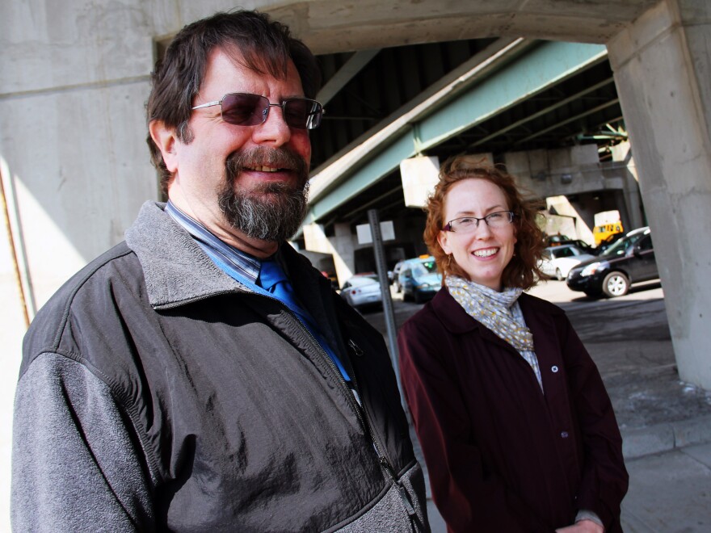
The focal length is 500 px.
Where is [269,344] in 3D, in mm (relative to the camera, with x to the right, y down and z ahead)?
(-218, 198, 1255)

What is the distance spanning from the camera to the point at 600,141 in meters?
31.6

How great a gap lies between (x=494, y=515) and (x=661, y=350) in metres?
6.77

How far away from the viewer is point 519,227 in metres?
2.37

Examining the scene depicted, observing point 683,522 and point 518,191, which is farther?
point 683,522

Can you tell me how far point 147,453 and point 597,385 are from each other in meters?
1.83

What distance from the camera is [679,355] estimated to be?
5262 millimetres

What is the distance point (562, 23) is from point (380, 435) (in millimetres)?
5106

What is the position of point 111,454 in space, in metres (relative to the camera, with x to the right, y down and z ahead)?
(-0.48, 0.37, 0.97)

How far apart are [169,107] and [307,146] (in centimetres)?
43

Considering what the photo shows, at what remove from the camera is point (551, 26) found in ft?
16.7

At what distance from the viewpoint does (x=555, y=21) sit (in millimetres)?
4977

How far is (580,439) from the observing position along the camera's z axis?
2.01 metres

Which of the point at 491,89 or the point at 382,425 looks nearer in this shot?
the point at 382,425

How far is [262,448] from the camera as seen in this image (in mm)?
1118

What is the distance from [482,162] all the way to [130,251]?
1.68 m

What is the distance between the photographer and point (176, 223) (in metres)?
1.36

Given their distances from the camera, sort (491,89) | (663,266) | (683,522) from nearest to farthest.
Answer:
(683,522) < (663,266) < (491,89)

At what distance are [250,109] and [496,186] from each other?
1271mm

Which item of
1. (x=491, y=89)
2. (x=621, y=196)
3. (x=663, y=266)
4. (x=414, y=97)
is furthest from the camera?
(x=621, y=196)

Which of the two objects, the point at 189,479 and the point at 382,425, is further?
the point at 382,425

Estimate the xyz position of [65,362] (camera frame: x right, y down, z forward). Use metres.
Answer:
(-0.57, 0.19, 0.98)

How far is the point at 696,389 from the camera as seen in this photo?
5.04 m
